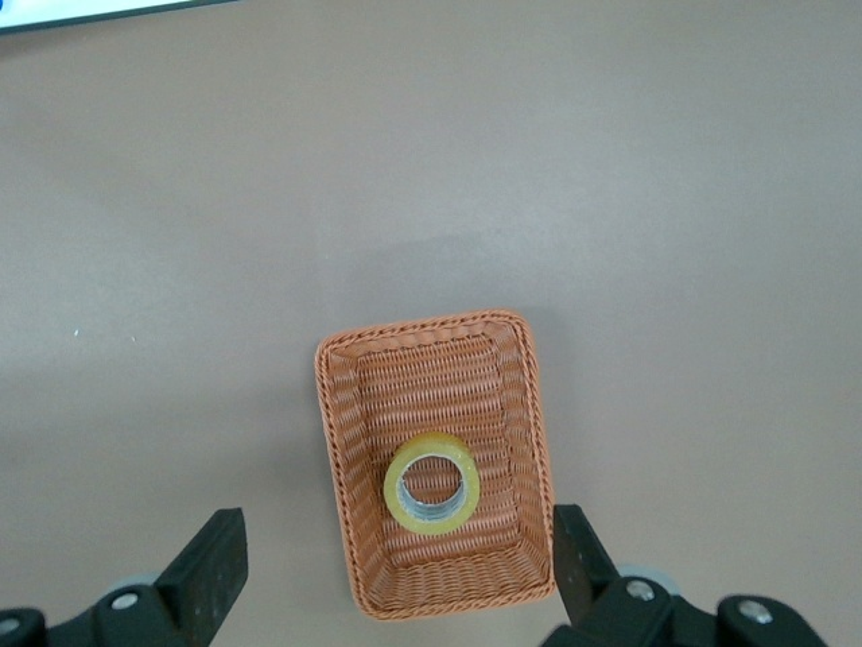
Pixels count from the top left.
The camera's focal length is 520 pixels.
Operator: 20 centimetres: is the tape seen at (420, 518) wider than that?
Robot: no
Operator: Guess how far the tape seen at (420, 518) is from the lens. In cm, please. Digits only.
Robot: 62
